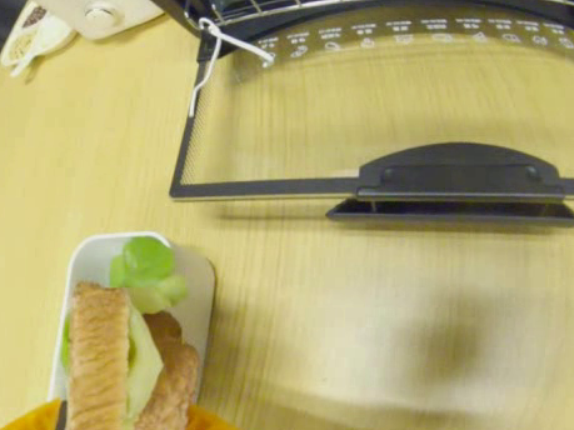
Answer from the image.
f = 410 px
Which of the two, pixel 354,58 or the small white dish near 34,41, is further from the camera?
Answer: The small white dish near 34,41.
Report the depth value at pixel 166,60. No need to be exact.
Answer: Approx. 26 cm.
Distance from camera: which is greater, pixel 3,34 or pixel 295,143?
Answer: Pixel 3,34.
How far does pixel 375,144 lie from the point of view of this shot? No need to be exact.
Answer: Approx. 19 cm.
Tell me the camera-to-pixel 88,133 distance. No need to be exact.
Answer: Approx. 26 cm.
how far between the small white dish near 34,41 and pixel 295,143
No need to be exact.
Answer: Approx. 35 cm.
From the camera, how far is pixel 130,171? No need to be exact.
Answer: Approx. 24 cm.
